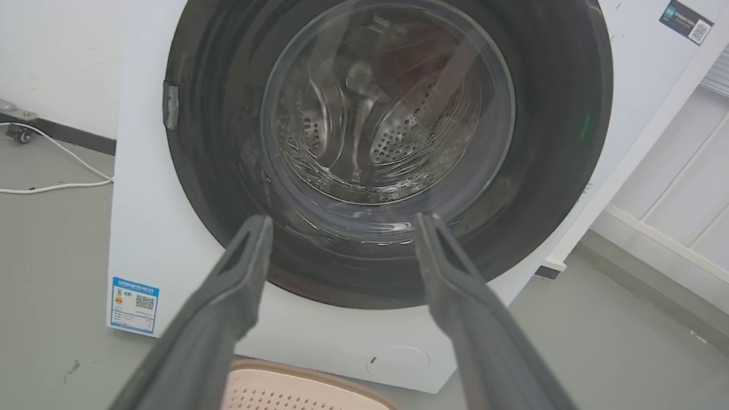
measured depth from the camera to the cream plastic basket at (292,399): 52.1 centimetres
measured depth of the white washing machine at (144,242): 49.2 centimetres
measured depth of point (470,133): 48.1 centimetres
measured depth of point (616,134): 45.7 centimetres
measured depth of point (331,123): 47.4 centimetres
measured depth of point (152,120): 40.6 centimetres
